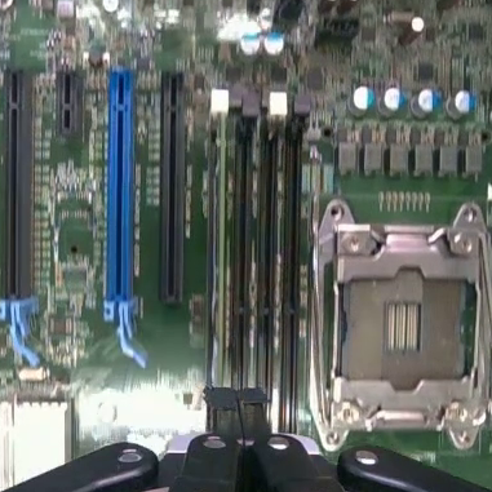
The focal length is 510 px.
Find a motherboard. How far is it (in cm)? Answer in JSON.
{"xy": [306, 177], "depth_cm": 20.8}
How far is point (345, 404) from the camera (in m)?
0.21
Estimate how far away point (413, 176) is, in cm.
21.0
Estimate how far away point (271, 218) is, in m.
0.21
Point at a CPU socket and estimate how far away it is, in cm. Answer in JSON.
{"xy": [412, 336], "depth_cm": 20.9}
